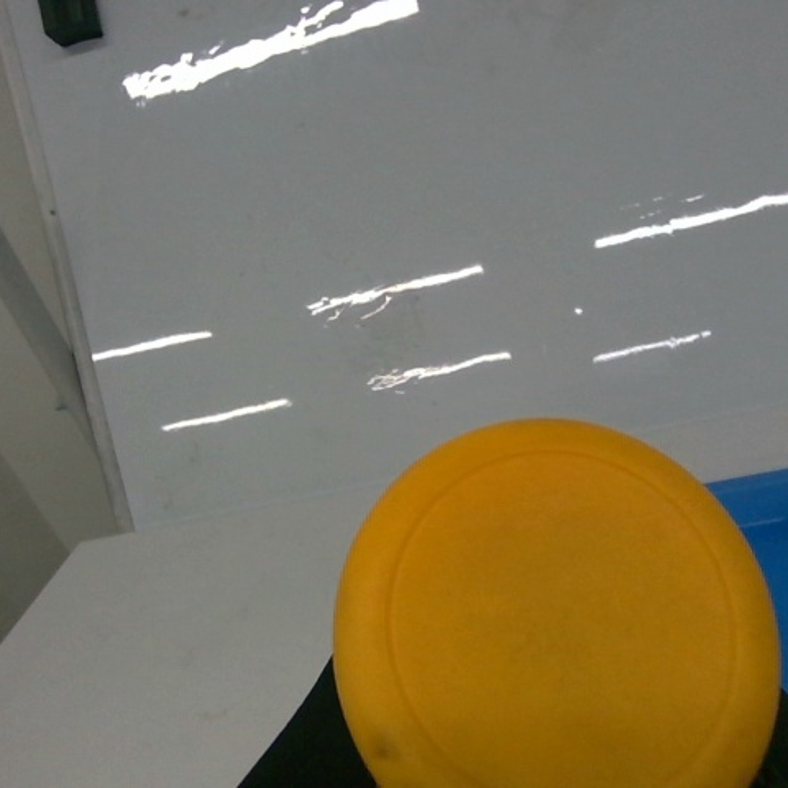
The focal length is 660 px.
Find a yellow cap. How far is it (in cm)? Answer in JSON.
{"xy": [557, 611], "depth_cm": 6.4}
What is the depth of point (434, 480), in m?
0.070
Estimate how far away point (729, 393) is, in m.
0.657
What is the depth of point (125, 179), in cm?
71.2
